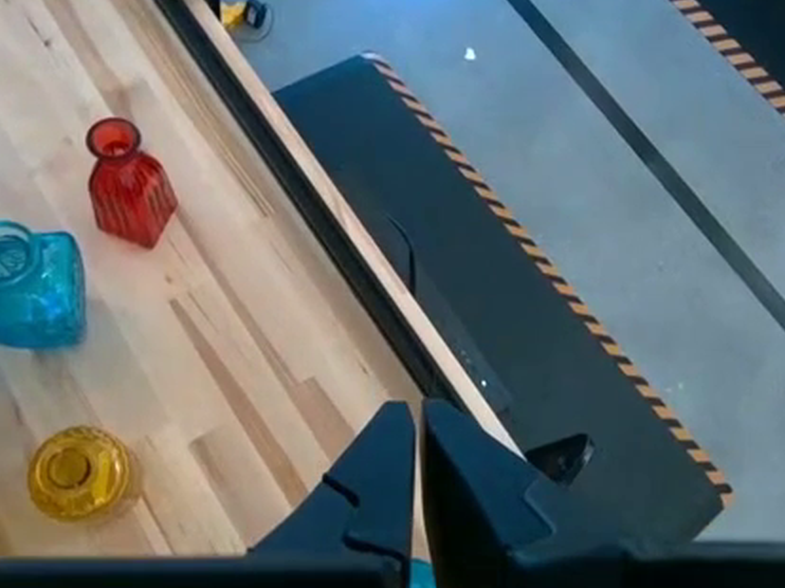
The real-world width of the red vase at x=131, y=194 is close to 0.06 m.
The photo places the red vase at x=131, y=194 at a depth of 0.46 m.
